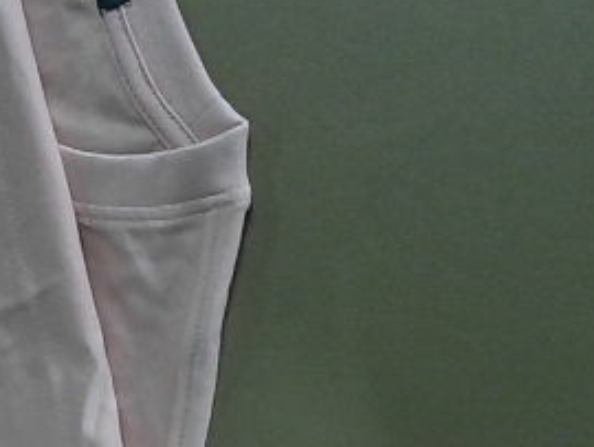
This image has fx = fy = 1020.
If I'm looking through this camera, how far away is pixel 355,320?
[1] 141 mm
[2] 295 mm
[2] 295 mm
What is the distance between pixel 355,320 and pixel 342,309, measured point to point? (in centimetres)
0.5 cm
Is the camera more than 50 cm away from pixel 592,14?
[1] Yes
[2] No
[2] No
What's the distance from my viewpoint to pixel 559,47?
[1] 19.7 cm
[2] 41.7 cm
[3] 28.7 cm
[3] 28.7 cm
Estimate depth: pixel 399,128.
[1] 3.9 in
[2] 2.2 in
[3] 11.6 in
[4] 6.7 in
[3] 11.6 in
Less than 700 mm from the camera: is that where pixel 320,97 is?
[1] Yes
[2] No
[1] Yes
